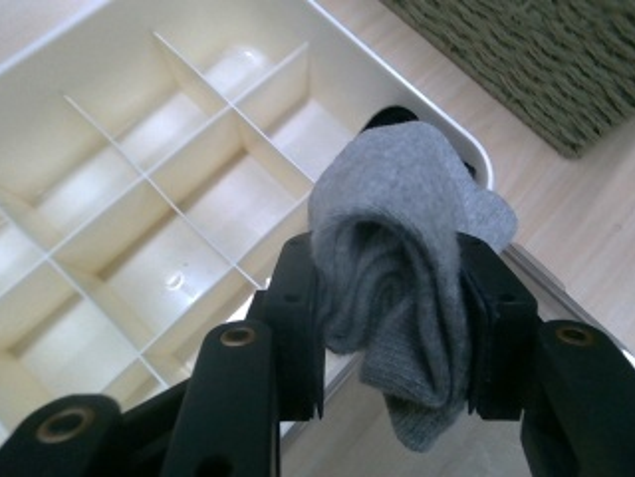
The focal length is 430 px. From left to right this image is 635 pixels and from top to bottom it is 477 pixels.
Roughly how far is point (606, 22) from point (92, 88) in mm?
266

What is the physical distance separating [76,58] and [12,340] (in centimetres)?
14.9

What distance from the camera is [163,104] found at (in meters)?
0.277

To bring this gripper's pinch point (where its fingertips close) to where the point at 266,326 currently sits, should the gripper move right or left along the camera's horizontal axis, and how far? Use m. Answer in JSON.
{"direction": "left", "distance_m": 0.025}

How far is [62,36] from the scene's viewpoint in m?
0.205

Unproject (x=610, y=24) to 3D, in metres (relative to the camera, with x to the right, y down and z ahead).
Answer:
(0.145, -0.106, 0.203)

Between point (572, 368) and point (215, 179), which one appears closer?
point (572, 368)

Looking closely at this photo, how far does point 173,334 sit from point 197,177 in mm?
93

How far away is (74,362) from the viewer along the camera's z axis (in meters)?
0.237

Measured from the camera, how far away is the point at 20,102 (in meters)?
0.212

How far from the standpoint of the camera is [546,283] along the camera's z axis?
260 millimetres

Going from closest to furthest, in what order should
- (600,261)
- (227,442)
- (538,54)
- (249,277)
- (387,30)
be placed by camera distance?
(227,442) → (249,277) → (538,54) → (600,261) → (387,30)

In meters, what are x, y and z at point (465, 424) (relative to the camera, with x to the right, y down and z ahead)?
(0.083, 0.104, 0.237)

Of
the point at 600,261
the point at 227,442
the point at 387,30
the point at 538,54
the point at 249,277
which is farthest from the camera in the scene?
the point at 387,30

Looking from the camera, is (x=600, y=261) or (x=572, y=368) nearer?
(x=572, y=368)

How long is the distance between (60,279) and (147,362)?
0.069 metres

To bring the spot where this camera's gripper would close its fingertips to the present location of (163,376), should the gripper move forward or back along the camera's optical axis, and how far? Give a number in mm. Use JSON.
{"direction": "forward", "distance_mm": 92}

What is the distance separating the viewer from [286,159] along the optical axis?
0.729 feet

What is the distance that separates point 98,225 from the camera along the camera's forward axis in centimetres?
21.6

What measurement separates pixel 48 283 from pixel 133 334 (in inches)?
1.97

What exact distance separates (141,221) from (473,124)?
0.716 ft

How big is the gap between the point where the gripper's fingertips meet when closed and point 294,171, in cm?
12.6

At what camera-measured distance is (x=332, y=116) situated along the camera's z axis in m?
0.279

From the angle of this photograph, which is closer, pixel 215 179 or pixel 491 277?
pixel 491 277

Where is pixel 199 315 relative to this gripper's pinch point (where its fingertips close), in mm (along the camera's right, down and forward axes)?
(-74, 30, 103)

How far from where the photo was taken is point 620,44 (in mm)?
206

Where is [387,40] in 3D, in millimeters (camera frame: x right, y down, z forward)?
(50, -139, 300)
